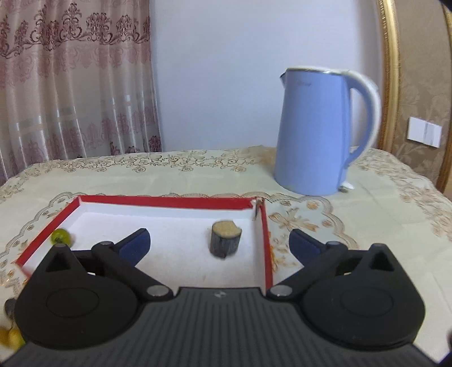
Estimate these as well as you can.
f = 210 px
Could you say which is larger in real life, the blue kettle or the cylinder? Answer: The blue kettle
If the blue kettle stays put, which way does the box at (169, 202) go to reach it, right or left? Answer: Right
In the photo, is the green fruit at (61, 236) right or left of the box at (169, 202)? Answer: Left
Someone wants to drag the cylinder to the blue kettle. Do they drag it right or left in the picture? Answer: Right
